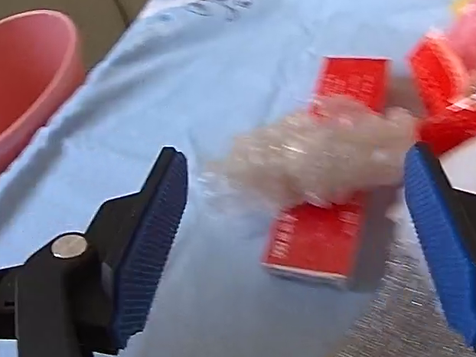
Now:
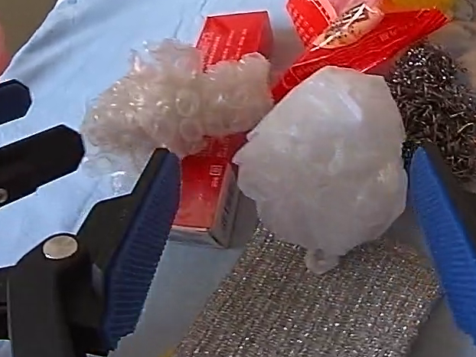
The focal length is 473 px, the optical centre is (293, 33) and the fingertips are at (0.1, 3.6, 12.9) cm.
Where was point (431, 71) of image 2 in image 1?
out of view
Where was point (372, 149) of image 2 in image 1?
out of view
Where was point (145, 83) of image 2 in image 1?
[307, 134]
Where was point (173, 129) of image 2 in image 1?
[328, 181]
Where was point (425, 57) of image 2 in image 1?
out of view
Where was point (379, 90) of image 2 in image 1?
out of view
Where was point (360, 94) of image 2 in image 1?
out of view
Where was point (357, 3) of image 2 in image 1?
out of view
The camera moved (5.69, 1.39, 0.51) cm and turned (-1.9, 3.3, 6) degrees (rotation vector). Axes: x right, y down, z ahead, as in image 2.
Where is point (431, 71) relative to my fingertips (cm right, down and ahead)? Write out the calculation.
Same point in image 1: out of view, so can't triangulate
Estimated depth ≈ 19.6 cm
Right of the camera ≈ 5.9 cm
Down from the camera ≈ 1.6 cm
Offset = (right, down, depth) - fingertips = (5.9, 1.6, 19.6) - (0.1, 3.6, 12.9) = (5.8, -2.0, 6.7) cm
Between the fingers? no
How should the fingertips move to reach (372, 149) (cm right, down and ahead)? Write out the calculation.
Same point in image 1: out of view, so can't triangulate
Estimated depth ≈ 14.5 cm
Right of the camera = (x - centre x) · depth / focal length = (372 - 293) · 14.5 / 473 = 2.4 cm
Down from the camera = (y - centre y) · depth / focal length = (149 - 33) · 14.5 / 473 = 3.6 cm
Offset = (right, down, depth) - fingertips = (2.4, 3.6, 14.5) - (0.1, 3.6, 12.9) = (2.3, 0.0, 1.6) cm
Between the fingers? no
